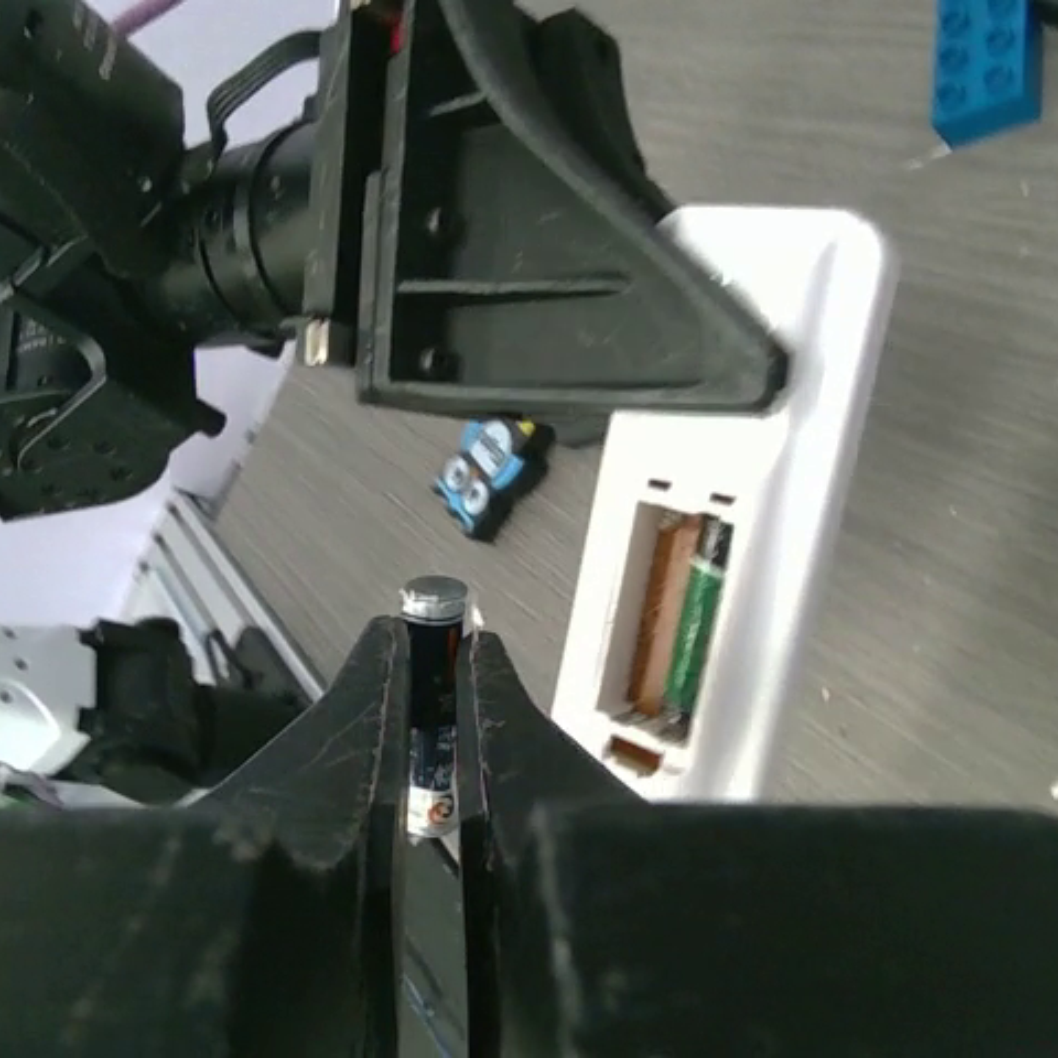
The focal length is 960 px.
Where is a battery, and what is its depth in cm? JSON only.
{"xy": [715, 530], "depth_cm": 18.3}
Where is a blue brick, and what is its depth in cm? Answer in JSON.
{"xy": [986, 65], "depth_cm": 34.2}
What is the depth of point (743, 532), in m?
0.178
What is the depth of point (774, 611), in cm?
17.7
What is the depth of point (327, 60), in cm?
21.0
